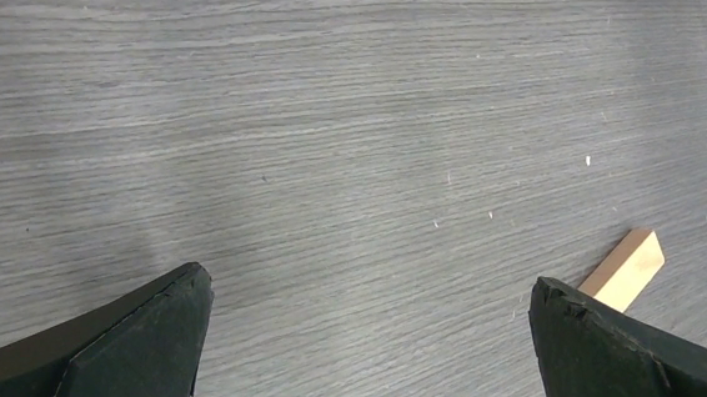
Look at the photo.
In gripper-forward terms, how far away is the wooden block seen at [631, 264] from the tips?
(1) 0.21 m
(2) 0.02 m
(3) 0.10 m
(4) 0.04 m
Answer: 3
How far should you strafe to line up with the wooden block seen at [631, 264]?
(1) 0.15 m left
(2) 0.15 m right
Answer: 2
